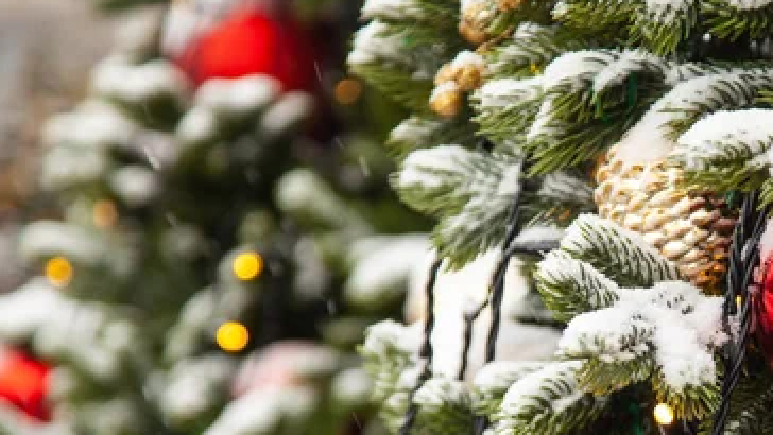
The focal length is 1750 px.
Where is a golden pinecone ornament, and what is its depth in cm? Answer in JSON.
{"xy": [667, 215], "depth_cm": 57.9}
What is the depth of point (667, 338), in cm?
53.5
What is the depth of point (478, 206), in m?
0.647
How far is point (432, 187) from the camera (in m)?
0.649
